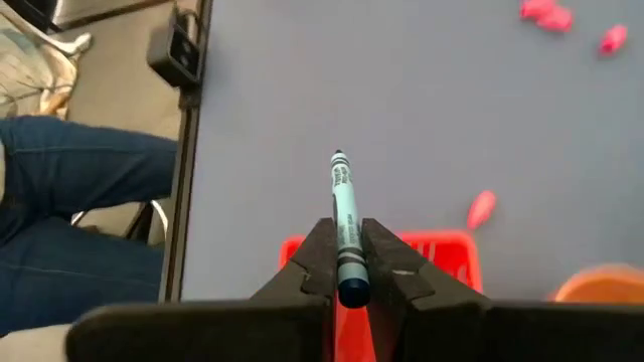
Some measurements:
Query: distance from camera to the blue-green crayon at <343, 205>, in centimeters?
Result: About 11.2 centimeters.
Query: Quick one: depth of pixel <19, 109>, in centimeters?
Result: About 158.3 centimeters.
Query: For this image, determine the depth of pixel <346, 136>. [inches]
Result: About 11.2 inches.
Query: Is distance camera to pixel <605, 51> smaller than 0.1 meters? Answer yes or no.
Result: No.
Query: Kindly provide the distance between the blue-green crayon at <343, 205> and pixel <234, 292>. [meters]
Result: About 0.188 meters.
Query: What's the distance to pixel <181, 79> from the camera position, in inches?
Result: About 12.6 inches.
